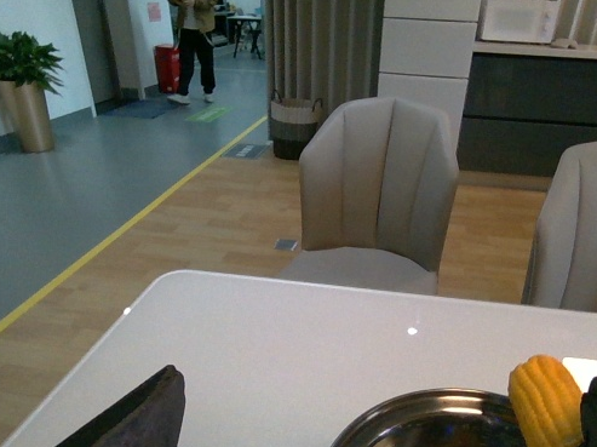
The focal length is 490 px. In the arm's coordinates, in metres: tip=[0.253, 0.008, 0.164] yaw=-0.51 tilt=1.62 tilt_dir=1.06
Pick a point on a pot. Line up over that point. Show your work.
Pot: pixel (357, 442)
Where the gripper would land: below the image
Offset right in the image ≈ 0.014 m
Offset up in the image ≈ 0.186 m
Image right, in the arm's axes = (cos(yaw), sin(yaw)) = (cos(-0.51), sin(-0.51)) = (0.873, -0.488)
Image up, in the arm's axes = (-sin(yaw), cos(yaw)) = (0.488, 0.873)
Move = offset right · image right + offset up · image up = 0.014 · (0.873, -0.488) + 0.186 · (0.488, 0.873) = (0.103, 0.156) m
Goal = tip + move = (0.253, 0.008) + (0.103, 0.156) = (0.356, 0.164) m
Length of the move = √(0.103² + 0.156²) = 0.187 m
Lined up before moving (within 0.02 m)? 0.187 ≥ 0.02, so no
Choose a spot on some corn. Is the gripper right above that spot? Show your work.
Corn: pixel (557, 442)
Where the gripper would land: below the image
Offset right in the image ≈ 0.132 m
Offset up in the image ≈ 0.138 m
Image right, in the arm's axes = (cos(yaw), sin(yaw)) = (cos(-0.51), sin(-0.51)) = (0.873, -0.488)
Image up, in the arm's axes = (-sin(yaw), cos(yaw)) = (0.488, 0.873)
Move = offset right · image right + offset up · image up = 0.132 · (0.873, -0.488) + 0.138 · (0.488, 0.873) = (0.183, 0.056) m
Goal = tip + move = (0.253, 0.008) + (0.183, 0.056) = (0.436, 0.064) m
Length of the move = √(0.183² + 0.056²) = 0.191 m
Lined up (within 0.02 m)? 0.191 ≥ 0.02, so no
